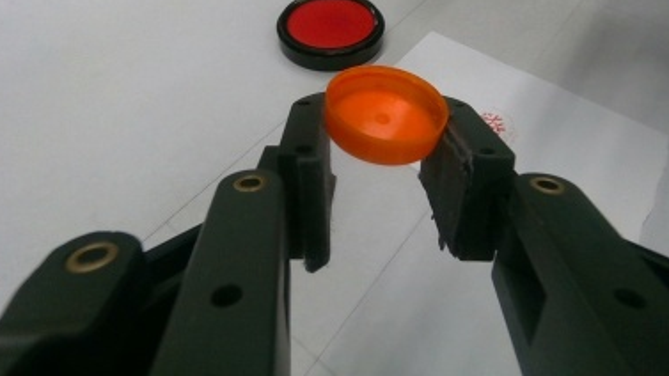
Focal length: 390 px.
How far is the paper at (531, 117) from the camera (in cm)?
21.4
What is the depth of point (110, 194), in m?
0.185
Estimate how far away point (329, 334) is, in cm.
14.9
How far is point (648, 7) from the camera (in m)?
0.279
